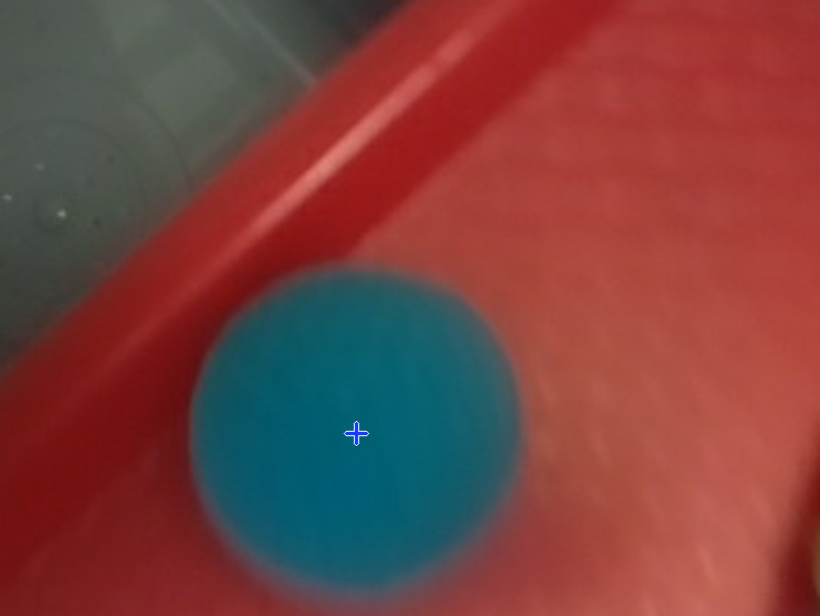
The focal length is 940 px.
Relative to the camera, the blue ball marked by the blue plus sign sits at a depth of 10.7 cm.
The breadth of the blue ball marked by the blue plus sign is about 3.8 cm.
